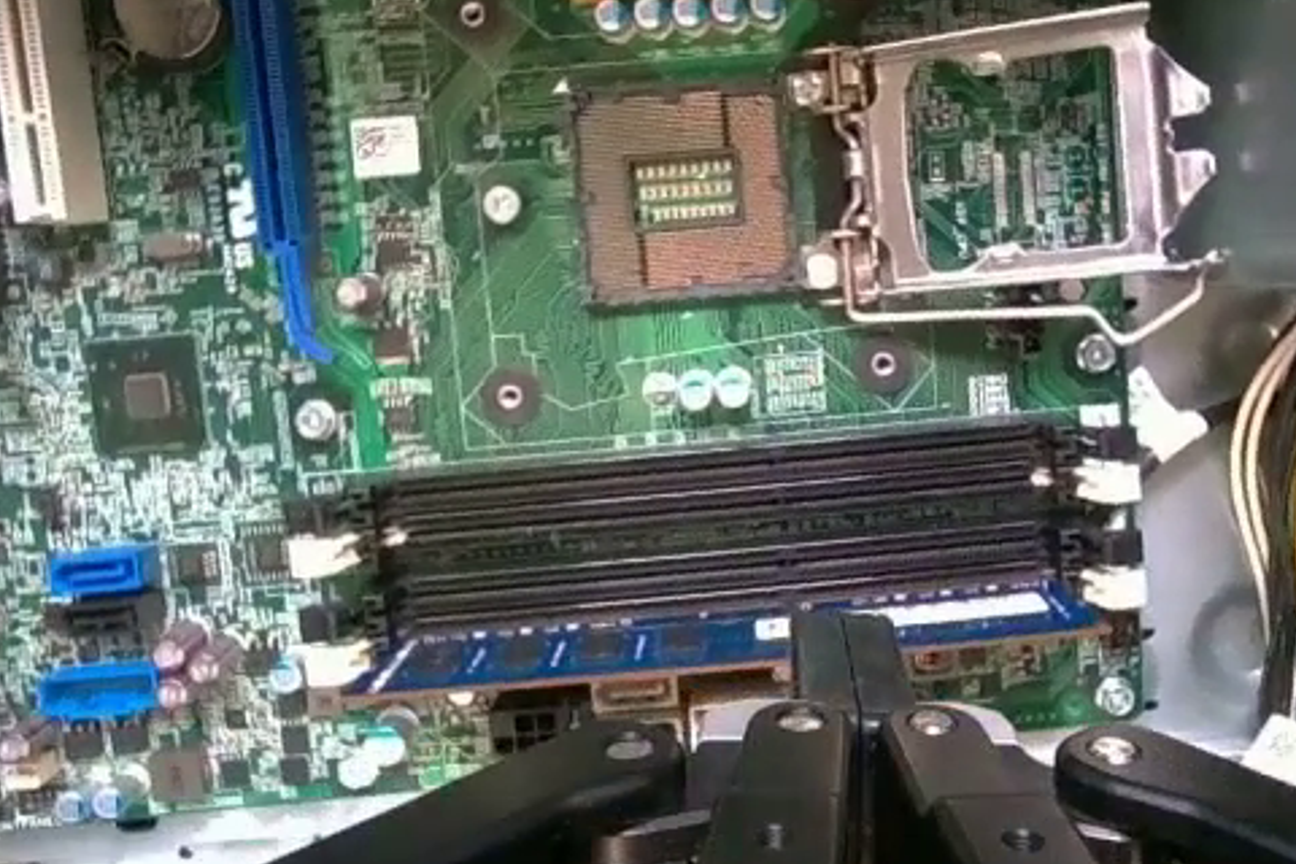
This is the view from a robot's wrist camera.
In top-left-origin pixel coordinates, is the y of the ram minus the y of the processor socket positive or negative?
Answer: positive
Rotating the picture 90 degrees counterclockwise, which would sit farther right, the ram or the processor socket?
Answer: the ram
